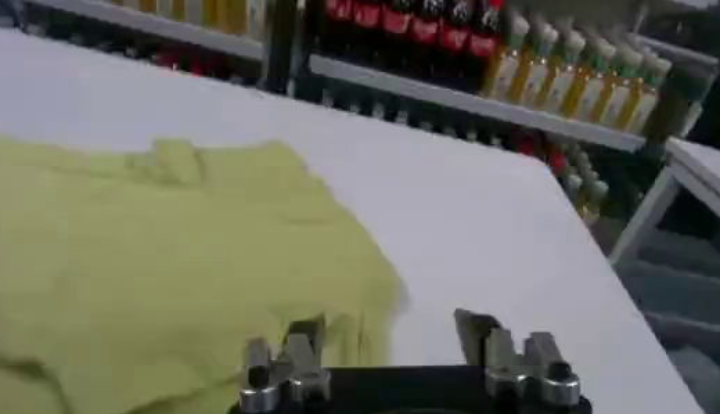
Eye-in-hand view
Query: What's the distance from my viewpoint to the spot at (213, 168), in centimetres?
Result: 46.8 centimetres
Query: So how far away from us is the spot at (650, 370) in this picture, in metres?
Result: 0.352 metres
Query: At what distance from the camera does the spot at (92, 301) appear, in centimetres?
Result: 29.7 centimetres
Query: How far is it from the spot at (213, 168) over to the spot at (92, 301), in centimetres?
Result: 19.9 centimetres
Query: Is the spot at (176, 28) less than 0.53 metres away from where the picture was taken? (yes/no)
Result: No
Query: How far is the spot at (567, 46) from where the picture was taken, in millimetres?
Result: 1090 millimetres
